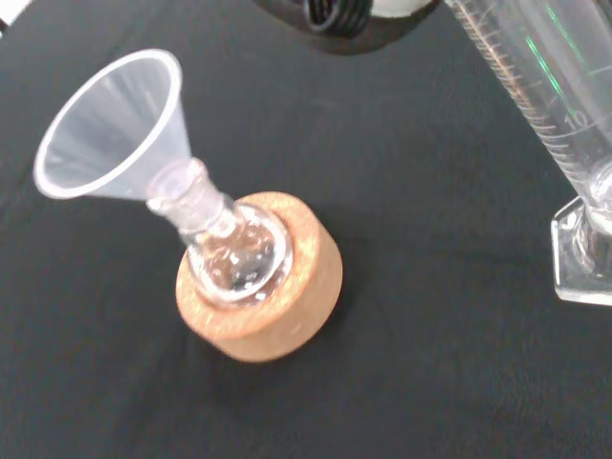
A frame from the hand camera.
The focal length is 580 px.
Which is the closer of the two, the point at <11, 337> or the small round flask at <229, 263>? The small round flask at <229, 263> is closer to the camera.
